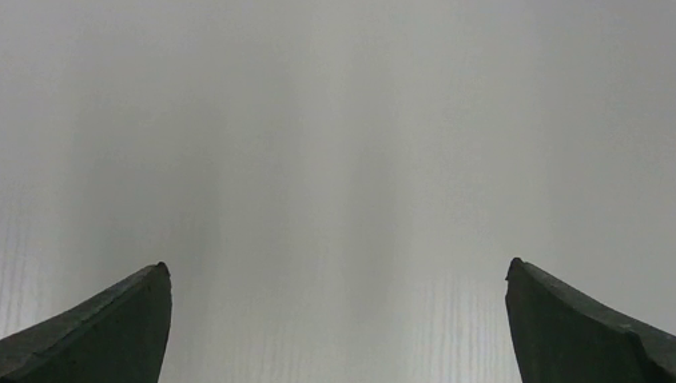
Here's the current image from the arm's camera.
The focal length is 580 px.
For the surface at (x=63, y=136) versus the surface at (x=478, y=87), closer to the camera is the surface at (x=63, y=136).
The z-distance from the camera to the surface at (x=222, y=350) is 26.2 cm.
The surface at (x=171, y=251) is at a depth of 26.0 cm.
A string stretched from the surface at (x=44, y=183) to the surface at (x=171, y=251) would measure 6.0 cm.
The range from the camera to the surface at (x=553, y=244) is 34.5 cm.
From the lens, the surface at (x=178, y=319) is about 25.7 cm away.
The surface at (x=44, y=183) is at a depth of 24.5 cm.
